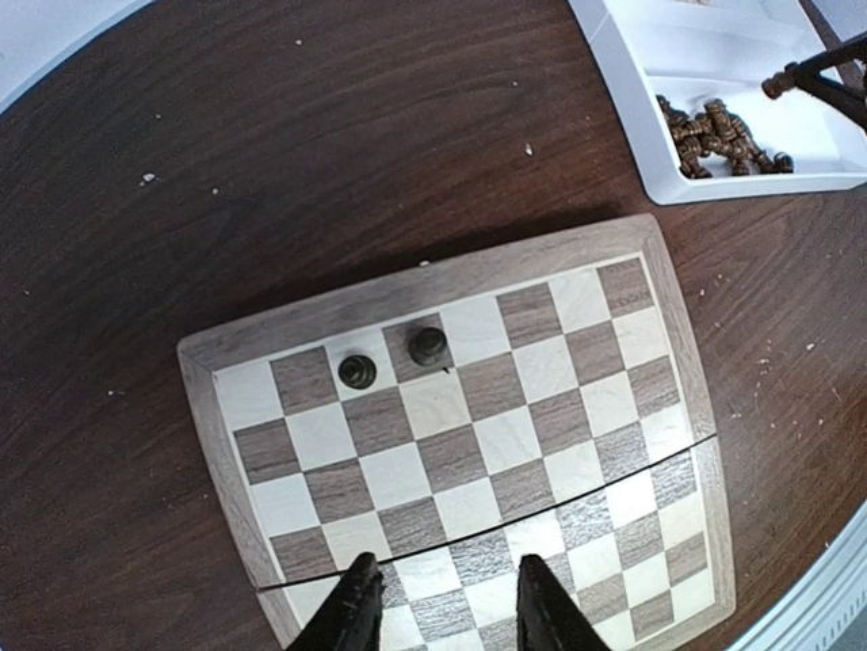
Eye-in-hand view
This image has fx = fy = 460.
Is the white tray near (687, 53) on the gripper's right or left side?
In this image, the white tray sits on the gripper's right.
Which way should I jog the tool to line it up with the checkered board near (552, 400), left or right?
Relative to my fingers, the checkered board near (552, 400) is on my right.
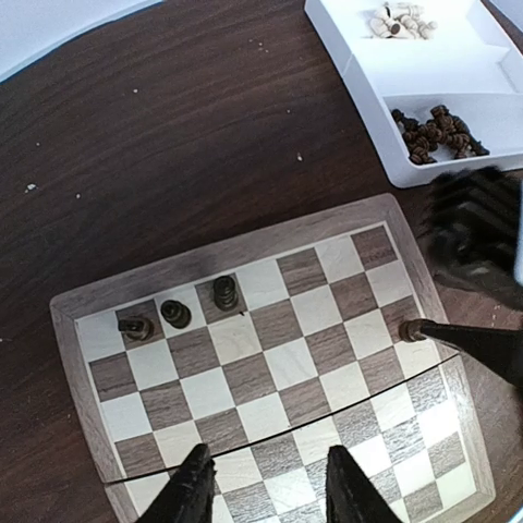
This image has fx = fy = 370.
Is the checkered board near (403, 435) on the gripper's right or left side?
In this image, the checkered board near (403, 435) sits on the gripper's right.
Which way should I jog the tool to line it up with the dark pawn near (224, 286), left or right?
Relative to my fingers, the dark pawn near (224, 286) is on my left.
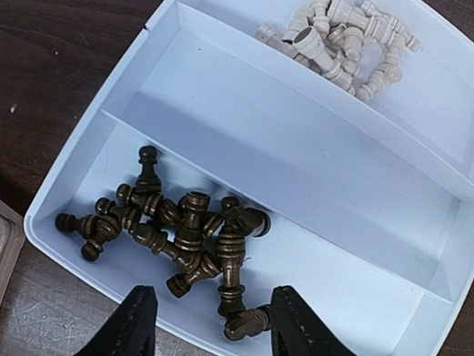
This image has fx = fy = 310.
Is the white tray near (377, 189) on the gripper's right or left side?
In this image, the white tray near (377, 189) sits on the gripper's right.
